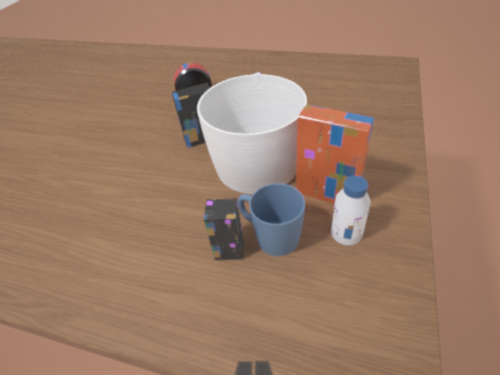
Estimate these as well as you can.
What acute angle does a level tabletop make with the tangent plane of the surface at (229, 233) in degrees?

90 degrees.

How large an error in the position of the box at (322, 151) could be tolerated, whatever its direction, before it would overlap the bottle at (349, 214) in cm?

2.5 cm.

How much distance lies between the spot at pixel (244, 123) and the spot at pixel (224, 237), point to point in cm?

28.5 cm.

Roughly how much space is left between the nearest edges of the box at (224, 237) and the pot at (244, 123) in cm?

8.8 cm.

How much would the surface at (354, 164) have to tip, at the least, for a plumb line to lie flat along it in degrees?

0 degrees.

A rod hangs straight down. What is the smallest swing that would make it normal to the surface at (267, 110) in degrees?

85 degrees.

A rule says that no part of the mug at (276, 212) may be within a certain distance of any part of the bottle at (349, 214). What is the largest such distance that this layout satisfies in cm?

4.4 cm.

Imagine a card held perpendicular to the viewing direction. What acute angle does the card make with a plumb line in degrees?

45 degrees.

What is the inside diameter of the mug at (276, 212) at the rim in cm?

7.2 cm.

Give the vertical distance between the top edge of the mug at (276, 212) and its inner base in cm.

7.6 cm.

